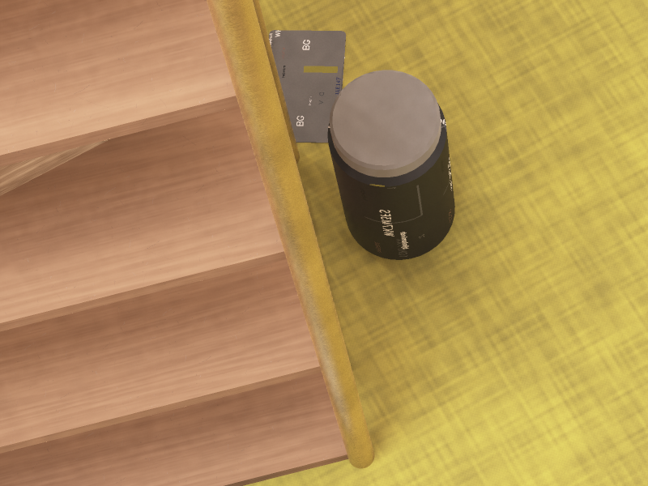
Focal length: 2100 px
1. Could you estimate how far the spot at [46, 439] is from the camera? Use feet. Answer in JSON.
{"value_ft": 3.9}
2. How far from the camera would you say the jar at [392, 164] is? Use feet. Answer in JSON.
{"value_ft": 4.1}
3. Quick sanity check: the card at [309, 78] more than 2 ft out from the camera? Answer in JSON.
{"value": true}
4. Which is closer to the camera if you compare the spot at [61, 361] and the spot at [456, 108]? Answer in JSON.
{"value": "spot at [61, 361]"}
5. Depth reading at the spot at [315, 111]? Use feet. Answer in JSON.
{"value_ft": 4.7}
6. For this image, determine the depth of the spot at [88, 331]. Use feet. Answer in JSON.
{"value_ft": 3.9}
